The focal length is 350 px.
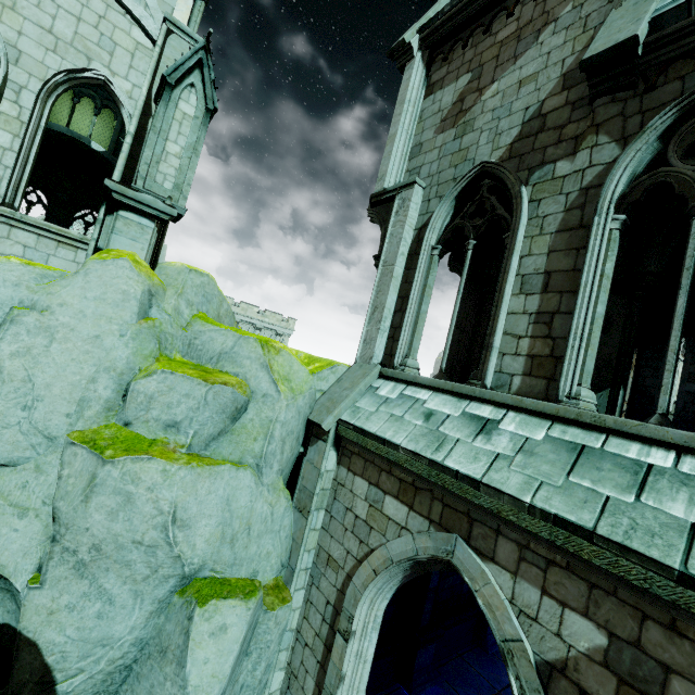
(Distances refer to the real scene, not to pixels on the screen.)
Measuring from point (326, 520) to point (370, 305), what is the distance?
4692 mm

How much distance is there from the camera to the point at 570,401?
470 cm

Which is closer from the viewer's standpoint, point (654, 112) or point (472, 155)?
point (654, 112)

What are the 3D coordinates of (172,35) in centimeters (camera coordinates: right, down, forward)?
(-477, -849, 945)

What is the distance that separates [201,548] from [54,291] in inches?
179

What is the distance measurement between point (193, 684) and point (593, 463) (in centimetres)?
553

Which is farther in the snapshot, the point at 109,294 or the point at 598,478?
the point at 109,294

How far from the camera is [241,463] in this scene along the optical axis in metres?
5.77

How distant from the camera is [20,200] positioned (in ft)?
30.0

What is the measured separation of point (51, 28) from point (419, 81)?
977cm

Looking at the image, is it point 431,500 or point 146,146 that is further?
point 146,146

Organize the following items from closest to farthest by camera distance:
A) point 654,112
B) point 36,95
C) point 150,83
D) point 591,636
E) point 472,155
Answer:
point 591,636 < point 654,112 < point 472,155 < point 150,83 < point 36,95

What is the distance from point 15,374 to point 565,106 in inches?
382

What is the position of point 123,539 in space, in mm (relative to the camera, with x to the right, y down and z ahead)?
(-2911, 2488, 4512)

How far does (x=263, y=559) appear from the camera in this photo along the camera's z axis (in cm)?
595

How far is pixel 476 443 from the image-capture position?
5.00 meters

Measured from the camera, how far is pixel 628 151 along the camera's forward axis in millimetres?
4863

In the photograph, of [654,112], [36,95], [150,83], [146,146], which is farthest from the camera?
[36,95]

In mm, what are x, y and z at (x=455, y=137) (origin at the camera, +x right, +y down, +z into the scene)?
(2399, -4665, 7715)

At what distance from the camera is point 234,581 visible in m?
4.96

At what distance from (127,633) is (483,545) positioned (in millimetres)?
4859

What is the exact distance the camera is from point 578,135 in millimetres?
5594

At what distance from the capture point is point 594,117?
17.6 ft
